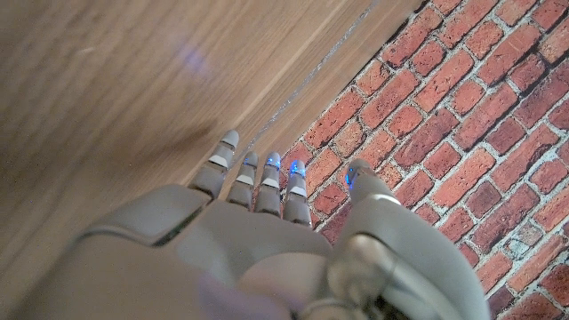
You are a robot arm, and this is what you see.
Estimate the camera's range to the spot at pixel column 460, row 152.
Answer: From where the picture was taken, the spot at pixel column 460, row 152 is about 51.7 cm away.
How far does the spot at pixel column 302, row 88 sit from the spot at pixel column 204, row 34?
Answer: The direct distance between the spot at pixel column 204, row 34 and the spot at pixel column 302, row 88 works out to 20.5 cm.
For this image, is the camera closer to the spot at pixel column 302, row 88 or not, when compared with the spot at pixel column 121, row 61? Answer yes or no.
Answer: No.
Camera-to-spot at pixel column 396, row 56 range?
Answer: The spot at pixel column 396, row 56 appears at a camera distance of 54.3 cm.
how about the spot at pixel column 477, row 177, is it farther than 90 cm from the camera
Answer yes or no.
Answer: No.
